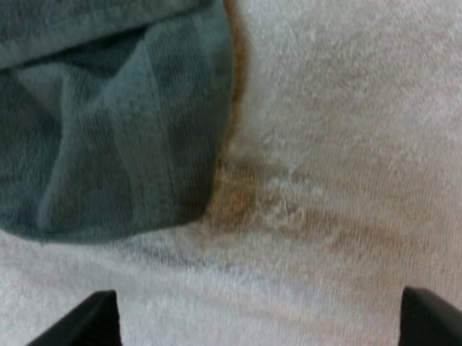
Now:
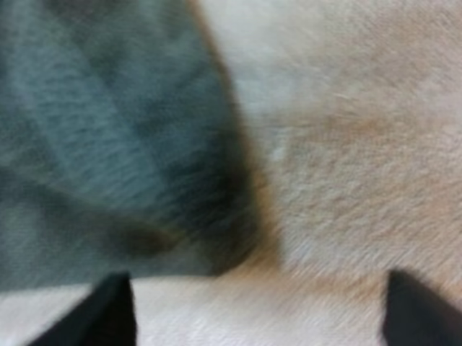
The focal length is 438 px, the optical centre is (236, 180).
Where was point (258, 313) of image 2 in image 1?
[292, 313]
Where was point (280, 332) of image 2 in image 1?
[303, 329]
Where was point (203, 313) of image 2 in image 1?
[258, 304]
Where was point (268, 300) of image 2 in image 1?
[302, 306]
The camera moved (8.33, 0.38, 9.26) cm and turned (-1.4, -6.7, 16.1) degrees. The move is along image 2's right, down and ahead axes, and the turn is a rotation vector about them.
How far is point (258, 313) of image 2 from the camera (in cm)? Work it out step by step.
In image 1: (292, 313)
Lens distortion: small
Corrected for the turn = (292, 313) rotated by (1.4, 6.7, -16.1) degrees = (378, 277)
Disparity in x = 378 - 258 = 120 px
Pixels from centre = 378 - 236 = 142 px
Depth = (focal length · move right - pixels from centre · move ahead) / disparity = (438 · 8.33 - 142 · 9.26) / 120 = (3648.54 - 1314.92) / 120 = 2333.62 / 120 = 19.4 cm
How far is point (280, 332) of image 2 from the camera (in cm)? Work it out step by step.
In image 1: (303, 329)
Lens distortion: small
Corrected for the turn = (303, 329) rotated by (1.4, 6.7, -16.1) degrees = (394, 289)
Disparity in x = 394 - 280 = 114 px
Pixels from centre = 394 - 236 = 158 px
Depth = (focal length · move right - pixels from centre · move ahead) / disparity = (438 · 8.33 - 158 · 9.26) / 114 = (3648.54 - 1463.08) / 114 = 2185.46 / 114 = 19.2 cm
